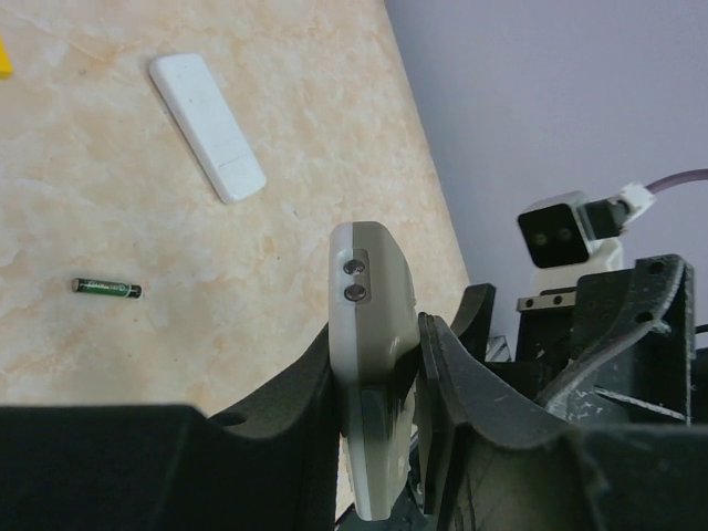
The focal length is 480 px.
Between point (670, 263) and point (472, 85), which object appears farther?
point (472, 85)

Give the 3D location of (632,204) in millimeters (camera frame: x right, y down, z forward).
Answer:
(171, -38, 282)

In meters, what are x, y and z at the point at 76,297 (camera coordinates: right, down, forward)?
(-0.186, 0.021, 0.333)

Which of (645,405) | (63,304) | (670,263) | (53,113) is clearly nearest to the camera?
(645,405)

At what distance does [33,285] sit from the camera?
31.5 centimetres

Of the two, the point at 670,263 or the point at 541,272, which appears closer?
the point at 670,263

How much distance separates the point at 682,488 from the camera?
0.031 m

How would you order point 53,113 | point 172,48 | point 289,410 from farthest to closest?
point 172,48 → point 53,113 → point 289,410

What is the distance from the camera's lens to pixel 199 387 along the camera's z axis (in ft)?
1.273

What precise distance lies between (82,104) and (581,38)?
2.213 feet

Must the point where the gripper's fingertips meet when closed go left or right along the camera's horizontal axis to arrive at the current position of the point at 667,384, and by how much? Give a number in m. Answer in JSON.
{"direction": "right", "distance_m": 0.129}

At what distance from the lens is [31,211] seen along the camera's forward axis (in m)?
0.323

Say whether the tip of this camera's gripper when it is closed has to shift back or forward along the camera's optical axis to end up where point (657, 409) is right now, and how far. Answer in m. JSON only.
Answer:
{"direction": "forward", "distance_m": 0.042}

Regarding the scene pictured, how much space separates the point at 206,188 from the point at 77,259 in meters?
0.129

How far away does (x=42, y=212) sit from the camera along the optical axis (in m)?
0.328

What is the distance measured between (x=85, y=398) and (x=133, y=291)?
0.255 ft

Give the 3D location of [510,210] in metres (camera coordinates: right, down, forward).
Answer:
(0.273, -0.095, 0.816)

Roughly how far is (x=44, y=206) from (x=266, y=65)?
11.56 inches

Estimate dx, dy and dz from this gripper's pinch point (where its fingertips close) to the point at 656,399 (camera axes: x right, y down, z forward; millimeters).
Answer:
(125, 41, 54)

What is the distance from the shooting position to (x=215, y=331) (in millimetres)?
410

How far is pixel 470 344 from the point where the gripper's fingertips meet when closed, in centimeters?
15.4

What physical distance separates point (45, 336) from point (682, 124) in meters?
0.781

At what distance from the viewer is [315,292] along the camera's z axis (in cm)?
51.7

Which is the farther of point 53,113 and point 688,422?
point 53,113

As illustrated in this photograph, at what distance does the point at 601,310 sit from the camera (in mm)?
242

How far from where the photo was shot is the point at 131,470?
33mm

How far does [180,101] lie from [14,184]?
0.147m
